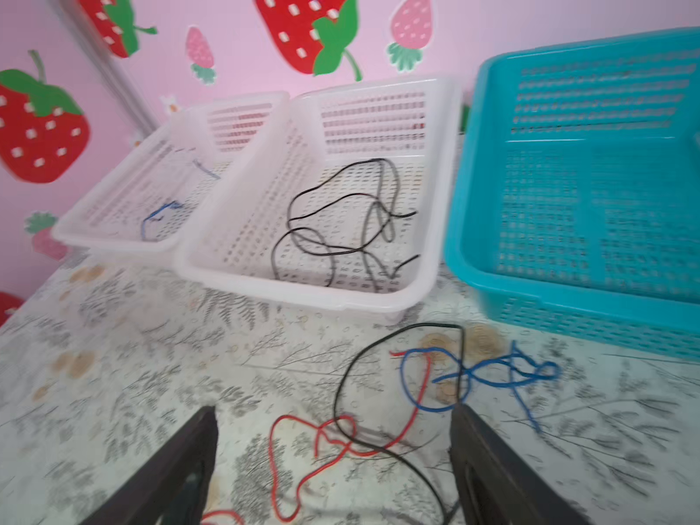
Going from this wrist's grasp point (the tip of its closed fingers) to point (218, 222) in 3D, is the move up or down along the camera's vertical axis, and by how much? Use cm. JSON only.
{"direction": "up", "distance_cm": 9.4}

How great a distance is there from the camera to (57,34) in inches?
21.12

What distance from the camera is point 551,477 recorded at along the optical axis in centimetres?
22.2

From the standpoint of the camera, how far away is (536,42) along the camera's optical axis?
0.410 m

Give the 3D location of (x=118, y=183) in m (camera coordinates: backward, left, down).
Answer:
(-0.468, 0.388, -0.123)

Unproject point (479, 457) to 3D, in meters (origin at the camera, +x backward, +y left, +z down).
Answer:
(-0.080, -0.034, 0.048)

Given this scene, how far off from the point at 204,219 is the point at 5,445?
346mm

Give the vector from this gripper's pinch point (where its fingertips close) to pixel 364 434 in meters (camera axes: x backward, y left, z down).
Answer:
(-0.166, -0.017, 0.091)

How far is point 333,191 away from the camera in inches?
18.36

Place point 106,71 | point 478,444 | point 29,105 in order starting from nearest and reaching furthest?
point 478,444 < point 29,105 < point 106,71

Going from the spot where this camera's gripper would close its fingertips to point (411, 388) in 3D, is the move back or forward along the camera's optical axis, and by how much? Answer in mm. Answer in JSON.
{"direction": "forward", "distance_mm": 180}

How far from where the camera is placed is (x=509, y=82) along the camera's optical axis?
15.79 inches

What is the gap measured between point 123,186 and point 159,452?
0.551 meters

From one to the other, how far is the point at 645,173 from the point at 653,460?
0.298 meters

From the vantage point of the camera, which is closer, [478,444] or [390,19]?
[478,444]

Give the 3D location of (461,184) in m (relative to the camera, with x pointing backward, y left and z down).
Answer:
(-0.265, -0.097, -0.065)

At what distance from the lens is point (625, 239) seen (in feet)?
1.036

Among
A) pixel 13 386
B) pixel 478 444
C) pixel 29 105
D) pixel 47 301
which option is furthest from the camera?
pixel 29 105

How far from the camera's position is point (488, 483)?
0.077 meters

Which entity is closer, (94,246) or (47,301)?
(94,246)

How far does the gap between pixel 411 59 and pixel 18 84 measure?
700mm

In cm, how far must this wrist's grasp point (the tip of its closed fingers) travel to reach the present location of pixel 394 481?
18.5

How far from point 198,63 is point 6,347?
0.566 m

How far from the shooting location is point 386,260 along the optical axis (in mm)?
362

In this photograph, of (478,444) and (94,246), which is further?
(94,246)

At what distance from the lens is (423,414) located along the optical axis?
26.1 centimetres

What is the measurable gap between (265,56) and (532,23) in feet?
1.378
